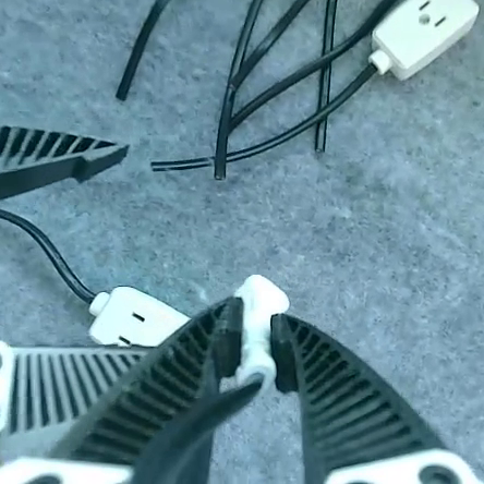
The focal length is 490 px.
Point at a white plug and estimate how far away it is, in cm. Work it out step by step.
Position in the image: (435, 17)
Edge pixels: (400, 4), (441, 54)
Span in pixels = sqrt((441 - 400)^2 + (54 - 4)^2) = 65 px
Real span: about 3.0 cm
Distance from the camera = focal length * real span / span in pixels = 490 * 3.0 / 65 = 22.6 cm
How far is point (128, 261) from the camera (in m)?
0.23
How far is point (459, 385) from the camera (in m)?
0.22
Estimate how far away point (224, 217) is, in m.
0.23
